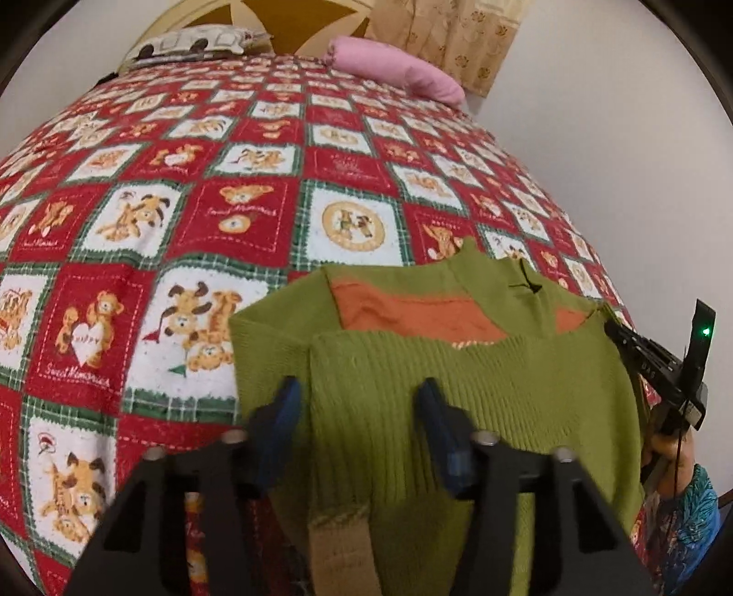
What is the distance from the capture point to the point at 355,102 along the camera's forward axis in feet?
1.450

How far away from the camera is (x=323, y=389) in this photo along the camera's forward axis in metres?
0.114

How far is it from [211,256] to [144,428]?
4.03 inches

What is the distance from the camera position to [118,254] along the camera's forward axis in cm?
13.0

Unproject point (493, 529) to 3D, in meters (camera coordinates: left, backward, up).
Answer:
(-0.029, -0.042, -0.047)

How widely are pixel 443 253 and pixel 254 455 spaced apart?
202 millimetres

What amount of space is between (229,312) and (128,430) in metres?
0.080

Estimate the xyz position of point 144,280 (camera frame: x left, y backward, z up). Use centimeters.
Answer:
(12.7, -13.1, 2.0)

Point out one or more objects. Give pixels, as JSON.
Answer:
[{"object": "green ribbed sweater", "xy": [458, 376]}]

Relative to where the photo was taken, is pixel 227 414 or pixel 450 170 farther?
pixel 450 170

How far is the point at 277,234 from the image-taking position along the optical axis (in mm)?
173

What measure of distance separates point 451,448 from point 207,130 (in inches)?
14.40

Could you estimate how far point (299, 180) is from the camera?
0.214 m

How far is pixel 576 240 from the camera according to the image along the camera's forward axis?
41.6cm

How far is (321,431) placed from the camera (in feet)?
0.349

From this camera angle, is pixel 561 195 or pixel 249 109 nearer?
pixel 249 109

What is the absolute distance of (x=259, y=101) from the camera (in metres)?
0.334

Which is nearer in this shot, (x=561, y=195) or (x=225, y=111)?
(x=225, y=111)
